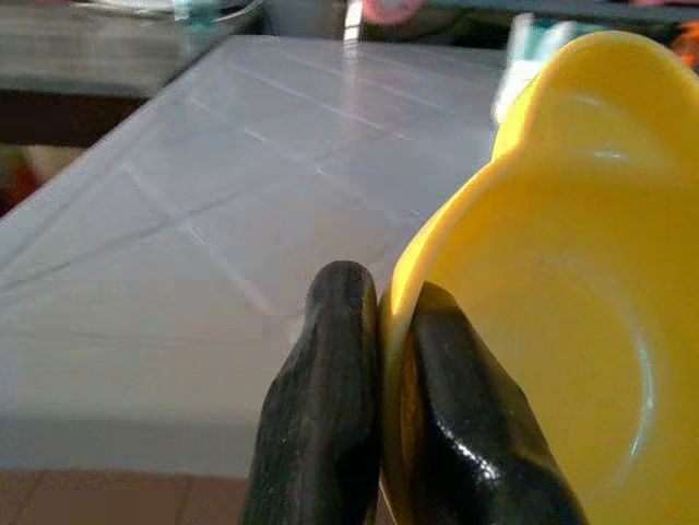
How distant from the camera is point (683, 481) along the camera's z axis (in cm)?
12.1

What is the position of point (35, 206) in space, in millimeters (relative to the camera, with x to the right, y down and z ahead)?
(-191, -34, 270)

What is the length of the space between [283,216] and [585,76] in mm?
197

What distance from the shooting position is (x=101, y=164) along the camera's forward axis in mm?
323

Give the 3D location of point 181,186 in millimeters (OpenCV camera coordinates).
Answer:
(-114, -52, 303)

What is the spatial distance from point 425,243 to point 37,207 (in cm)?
28.1

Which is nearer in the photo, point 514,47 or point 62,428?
point 62,428

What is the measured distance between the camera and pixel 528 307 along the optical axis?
129 mm

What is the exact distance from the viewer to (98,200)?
0.916ft

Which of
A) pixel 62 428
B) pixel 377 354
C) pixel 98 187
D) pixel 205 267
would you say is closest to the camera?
pixel 377 354

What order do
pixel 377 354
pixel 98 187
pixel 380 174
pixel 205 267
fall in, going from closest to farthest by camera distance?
pixel 377 354, pixel 205 267, pixel 98 187, pixel 380 174

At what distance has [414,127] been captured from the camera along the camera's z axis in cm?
42.9

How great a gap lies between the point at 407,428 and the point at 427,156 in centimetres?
33.0

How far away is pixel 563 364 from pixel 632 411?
2.6 centimetres

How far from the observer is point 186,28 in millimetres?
770

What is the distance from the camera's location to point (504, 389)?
0.205ft

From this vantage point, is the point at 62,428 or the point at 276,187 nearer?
the point at 62,428

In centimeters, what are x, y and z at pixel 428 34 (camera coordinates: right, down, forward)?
(16.8, -47.4, 91.5)

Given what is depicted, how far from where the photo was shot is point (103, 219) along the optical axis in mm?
263

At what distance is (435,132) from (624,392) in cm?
32.9

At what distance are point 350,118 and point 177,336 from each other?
1.029ft

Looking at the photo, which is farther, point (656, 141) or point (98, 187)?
point (98, 187)

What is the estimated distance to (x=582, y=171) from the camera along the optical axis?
0.399 ft
